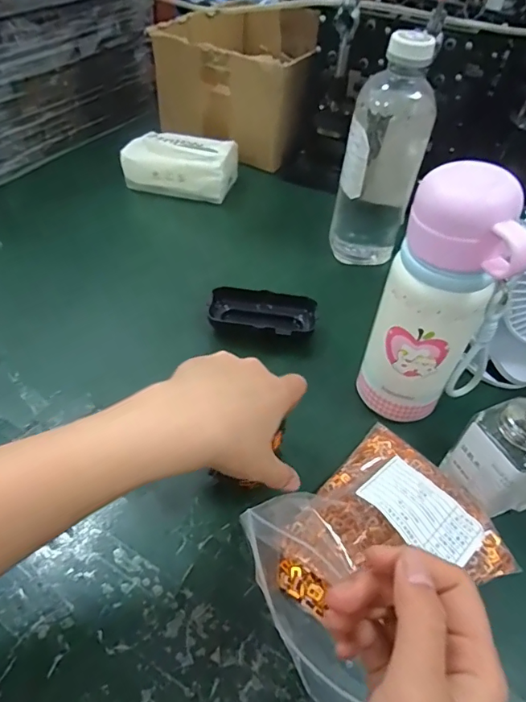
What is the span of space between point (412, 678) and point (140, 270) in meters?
0.580

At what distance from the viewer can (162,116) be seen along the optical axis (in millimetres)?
741

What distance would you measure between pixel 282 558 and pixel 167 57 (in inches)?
27.11

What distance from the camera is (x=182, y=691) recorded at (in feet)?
0.943

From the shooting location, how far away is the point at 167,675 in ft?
0.959

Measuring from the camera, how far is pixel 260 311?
509 millimetres

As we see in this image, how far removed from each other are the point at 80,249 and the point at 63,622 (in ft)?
1.552

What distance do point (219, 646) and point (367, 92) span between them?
0.494 metres

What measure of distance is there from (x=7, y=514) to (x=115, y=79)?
29.40 inches

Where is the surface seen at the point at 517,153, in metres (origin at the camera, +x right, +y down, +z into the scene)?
(0.404, -0.313, 0.759)

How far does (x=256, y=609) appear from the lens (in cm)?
32.1

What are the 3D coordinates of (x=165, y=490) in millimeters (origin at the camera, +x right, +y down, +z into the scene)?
(-76, 109, 373)

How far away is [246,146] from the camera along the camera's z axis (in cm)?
71.4

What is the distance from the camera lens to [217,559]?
0.342m

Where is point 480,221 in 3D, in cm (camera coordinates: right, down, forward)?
(13.1, -7.8, 28.8)

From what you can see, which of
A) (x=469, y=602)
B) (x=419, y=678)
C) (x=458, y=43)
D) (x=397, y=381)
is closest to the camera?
(x=419, y=678)

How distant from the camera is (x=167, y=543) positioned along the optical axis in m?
0.345

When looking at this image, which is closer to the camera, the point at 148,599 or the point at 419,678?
the point at 419,678

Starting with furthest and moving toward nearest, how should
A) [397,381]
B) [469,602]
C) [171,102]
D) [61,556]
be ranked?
[171,102] → [397,381] → [61,556] → [469,602]

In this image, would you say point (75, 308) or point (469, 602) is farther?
point (75, 308)

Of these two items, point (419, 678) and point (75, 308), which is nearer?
point (419, 678)

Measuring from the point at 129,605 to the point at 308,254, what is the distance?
479mm

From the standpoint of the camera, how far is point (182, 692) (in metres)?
0.287
